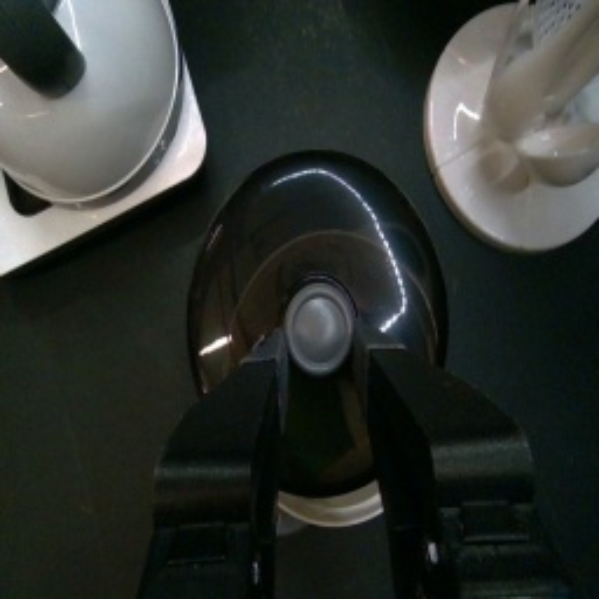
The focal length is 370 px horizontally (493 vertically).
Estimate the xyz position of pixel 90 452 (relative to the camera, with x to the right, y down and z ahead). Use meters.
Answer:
(-0.134, 0.074, 0.231)

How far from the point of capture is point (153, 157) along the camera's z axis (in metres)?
0.216

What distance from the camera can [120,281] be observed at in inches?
9.57

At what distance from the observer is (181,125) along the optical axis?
22.7 centimetres

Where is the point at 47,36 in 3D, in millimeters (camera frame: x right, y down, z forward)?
(-102, -79, 146)

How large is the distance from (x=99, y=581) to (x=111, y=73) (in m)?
0.220

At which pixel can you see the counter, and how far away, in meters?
(97, 401), 0.235 meters

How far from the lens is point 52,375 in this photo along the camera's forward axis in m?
0.237

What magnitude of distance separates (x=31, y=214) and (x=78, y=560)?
16.1cm

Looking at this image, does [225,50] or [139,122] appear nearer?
[139,122]

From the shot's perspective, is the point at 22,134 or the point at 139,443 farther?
the point at 139,443

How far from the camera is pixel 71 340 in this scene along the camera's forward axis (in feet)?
0.785

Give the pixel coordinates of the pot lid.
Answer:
(317, 293)

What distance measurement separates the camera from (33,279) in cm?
24.4

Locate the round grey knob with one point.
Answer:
(317, 321)

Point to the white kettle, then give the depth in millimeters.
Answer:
(83, 97), 176 millimeters

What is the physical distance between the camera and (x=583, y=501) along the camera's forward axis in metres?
0.227

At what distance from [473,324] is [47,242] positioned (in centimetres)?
26.9

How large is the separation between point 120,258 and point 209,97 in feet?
0.341

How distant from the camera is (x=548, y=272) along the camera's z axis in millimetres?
243

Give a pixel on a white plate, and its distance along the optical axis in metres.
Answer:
[469,155], 0.243 metres
